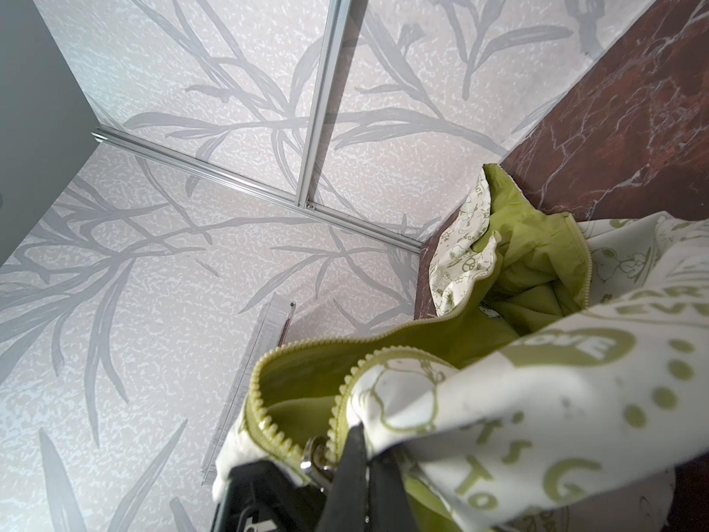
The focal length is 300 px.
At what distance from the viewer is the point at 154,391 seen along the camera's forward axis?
2.138 ft

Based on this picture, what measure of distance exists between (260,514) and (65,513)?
73.0cm

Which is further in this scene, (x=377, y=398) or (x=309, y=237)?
(x=309, y=237)

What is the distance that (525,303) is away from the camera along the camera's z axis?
34.3cm

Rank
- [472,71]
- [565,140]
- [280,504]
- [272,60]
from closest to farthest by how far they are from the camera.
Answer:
1. [280,504]
2. [565,140]
3. [472,71]
4. [272,60]

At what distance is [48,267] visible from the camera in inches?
26.95

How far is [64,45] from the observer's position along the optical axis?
650mm

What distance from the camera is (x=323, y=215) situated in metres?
0.911

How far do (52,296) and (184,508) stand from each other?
50.5 cm

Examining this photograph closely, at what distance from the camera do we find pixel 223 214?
0.848m

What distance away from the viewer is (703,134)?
0.274 meters

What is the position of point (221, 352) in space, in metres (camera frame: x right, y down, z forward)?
(-0.314, 0.193, 0.717)

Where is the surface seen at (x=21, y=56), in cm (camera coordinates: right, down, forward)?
(-64.8, -38.3, 60.4)

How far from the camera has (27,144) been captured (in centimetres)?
65.2

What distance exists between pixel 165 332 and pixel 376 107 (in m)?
0.662

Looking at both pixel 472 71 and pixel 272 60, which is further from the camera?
pixel 272 60

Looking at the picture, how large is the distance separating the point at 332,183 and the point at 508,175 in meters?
0.446

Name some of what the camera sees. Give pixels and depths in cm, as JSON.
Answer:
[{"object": "metal zipper slider", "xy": [316, 458], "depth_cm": 10.1}]
